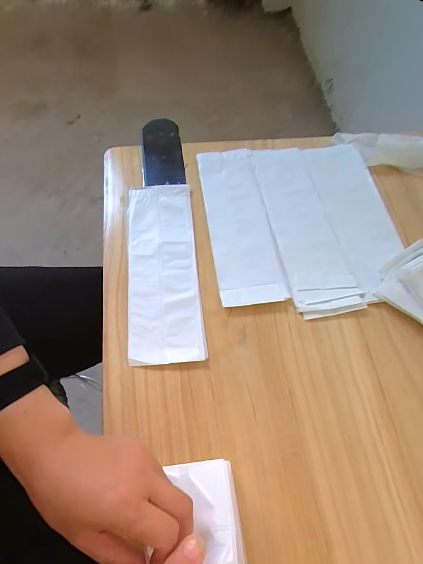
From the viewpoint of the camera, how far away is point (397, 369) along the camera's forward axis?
354mm

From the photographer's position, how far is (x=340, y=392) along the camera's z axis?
337mm

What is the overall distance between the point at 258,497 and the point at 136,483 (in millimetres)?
144

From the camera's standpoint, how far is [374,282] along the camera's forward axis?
0.401 meters

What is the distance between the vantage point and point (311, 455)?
30.3 centimetres

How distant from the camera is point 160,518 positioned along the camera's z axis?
0.194 metres

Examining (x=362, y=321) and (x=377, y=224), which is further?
(x=377, y=224)

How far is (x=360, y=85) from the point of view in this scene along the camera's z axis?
3.993 ft

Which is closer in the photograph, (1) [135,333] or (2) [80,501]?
(2) [80,501]

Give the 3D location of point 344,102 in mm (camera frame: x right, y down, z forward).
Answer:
(528, -711, 1331)

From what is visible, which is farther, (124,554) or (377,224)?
(377,224)

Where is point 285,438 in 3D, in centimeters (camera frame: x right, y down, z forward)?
(7.6, 16.4, 30.9)

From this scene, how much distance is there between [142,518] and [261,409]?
0.547ft

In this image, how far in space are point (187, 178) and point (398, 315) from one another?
13.35 inches

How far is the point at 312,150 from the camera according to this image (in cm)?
50.9

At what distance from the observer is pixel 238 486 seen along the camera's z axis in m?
0.285

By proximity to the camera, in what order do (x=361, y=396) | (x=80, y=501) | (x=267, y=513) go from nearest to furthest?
1. (x=80, y=501)
2. (x=267, y=513)
3. (x=361, y=396)

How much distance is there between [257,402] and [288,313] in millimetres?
112

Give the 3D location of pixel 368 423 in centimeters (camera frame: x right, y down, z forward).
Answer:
(16.4, 15.1, 32.2)

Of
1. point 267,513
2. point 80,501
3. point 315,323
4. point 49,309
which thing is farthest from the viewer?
point 49,309

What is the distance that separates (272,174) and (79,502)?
0.454 meters

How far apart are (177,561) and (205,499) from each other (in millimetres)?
63

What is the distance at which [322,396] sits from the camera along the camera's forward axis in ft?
1.095
